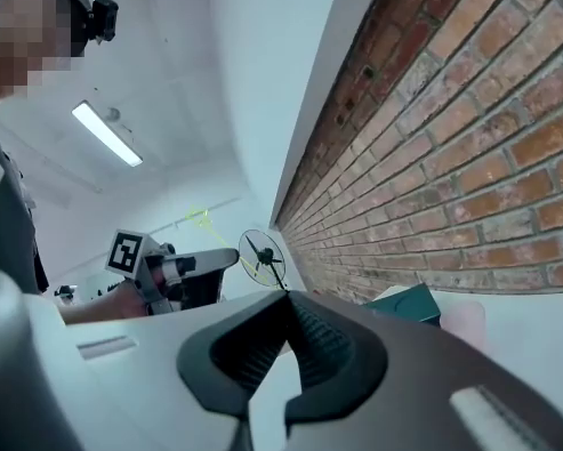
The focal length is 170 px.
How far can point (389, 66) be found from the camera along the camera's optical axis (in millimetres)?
258

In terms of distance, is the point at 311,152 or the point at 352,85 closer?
the point at 352,85

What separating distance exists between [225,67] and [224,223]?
7.316 ft

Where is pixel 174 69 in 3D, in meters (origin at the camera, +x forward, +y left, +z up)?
(1.229, 1.161, 1.608)

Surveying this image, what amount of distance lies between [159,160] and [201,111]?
4.082 feet

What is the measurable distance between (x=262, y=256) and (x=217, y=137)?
6.751ft

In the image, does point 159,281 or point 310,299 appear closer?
point 310,299

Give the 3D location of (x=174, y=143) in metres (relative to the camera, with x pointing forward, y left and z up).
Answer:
(2.304, 1.712, 1.260)

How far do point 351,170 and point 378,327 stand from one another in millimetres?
612

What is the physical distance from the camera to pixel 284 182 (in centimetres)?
106.4

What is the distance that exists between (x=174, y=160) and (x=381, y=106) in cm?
330.2

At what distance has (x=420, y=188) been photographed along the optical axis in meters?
0.350

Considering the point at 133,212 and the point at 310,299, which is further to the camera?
the point at 133,212

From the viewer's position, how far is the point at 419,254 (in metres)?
0.427

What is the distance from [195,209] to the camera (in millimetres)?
2824

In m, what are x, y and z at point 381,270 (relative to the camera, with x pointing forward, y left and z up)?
(0.638, -0.406, -0.188)

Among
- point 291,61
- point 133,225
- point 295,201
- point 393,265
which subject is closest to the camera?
point 291,61

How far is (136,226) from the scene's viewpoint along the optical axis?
2.651 m

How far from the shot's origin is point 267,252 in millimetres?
2243

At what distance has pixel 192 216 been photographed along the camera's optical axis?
2.800 metres

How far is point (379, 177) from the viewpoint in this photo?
469 mm

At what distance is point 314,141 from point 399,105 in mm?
451

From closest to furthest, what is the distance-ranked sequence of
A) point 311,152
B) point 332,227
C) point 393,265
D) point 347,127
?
point 347,127
point 393,265
point 311,152
point 332,227
